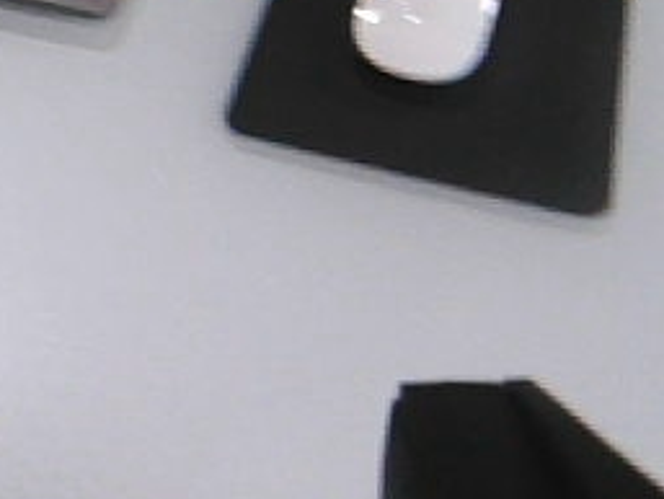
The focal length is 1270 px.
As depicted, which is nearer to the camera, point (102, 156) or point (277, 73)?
point (102, 156)

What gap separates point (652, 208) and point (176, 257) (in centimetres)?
20.0

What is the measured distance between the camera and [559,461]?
10.2cm

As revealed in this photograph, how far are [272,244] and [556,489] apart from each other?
40.9 cm

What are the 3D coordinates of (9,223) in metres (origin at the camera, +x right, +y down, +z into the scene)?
(-0.126, -0.009, 0.491)

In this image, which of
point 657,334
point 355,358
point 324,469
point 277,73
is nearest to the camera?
point 324,469

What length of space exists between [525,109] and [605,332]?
11.3 centimetres

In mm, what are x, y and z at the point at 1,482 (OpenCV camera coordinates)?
(-111, 79, 427)

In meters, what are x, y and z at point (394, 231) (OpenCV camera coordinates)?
(0.025, -0.008, 0.522)

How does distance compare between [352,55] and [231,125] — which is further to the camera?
[352,55]

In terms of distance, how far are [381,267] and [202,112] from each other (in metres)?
0.104

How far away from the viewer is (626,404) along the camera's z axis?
0.493m

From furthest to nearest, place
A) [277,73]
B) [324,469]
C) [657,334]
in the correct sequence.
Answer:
[277,73]
[657,334]
[324,469]

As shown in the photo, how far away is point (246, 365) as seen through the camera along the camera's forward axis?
0.472 m

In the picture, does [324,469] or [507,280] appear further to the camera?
[507,280]

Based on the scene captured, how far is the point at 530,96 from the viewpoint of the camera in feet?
1.897

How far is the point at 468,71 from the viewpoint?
0.582 m

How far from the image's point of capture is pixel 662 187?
0.562 metres

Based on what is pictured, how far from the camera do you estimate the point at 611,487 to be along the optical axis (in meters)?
0.097

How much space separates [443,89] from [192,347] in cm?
17.7

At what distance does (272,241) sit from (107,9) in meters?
0.139

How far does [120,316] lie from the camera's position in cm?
47.4

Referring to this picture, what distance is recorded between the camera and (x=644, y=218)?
54.9 centimetres
